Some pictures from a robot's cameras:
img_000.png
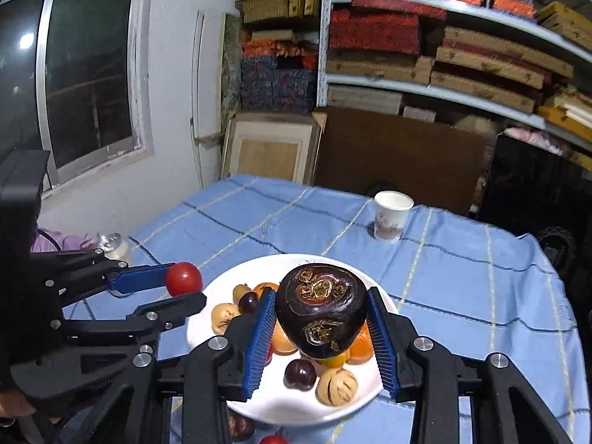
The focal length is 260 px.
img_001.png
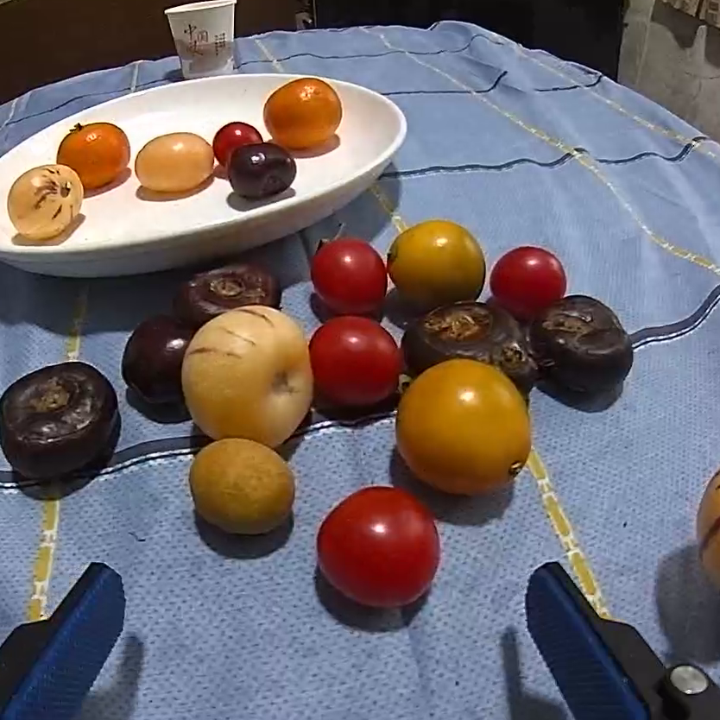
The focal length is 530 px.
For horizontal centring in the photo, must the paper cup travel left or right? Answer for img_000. left
